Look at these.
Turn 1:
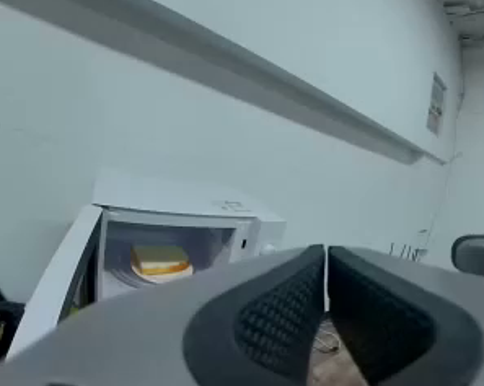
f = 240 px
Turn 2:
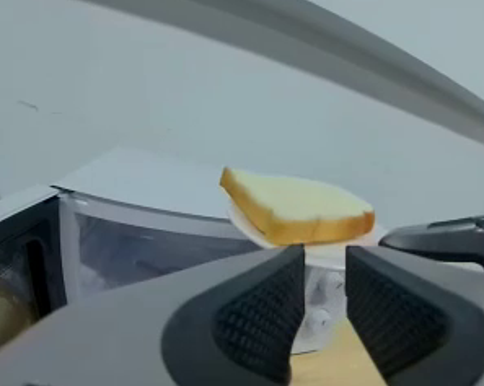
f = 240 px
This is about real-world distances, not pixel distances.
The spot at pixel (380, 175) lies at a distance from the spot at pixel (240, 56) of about seven hundred fourteen millimetres.
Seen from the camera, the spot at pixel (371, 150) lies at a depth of eight hundred sixty-four millimetres.
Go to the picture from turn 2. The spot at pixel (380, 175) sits eight hundred ninety-nine millimetres from the camera.
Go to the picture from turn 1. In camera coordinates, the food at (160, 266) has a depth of six hundred sixty-two millimetres.
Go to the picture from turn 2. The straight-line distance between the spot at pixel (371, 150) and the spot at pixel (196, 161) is six hundred forty-six millimetres.
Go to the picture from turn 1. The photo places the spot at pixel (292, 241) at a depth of one thousand three hundred ninety-seven millimetres.
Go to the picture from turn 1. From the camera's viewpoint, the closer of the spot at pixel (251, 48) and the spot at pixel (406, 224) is the spot at pixel (251, 48).
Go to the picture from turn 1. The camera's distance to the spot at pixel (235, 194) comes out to eight hundred thirteen millimetres.
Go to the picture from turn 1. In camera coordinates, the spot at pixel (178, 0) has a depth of six hundred sixty-nine millimetres.
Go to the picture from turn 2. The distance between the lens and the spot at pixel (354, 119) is eight hundred twenty-one millimetres.
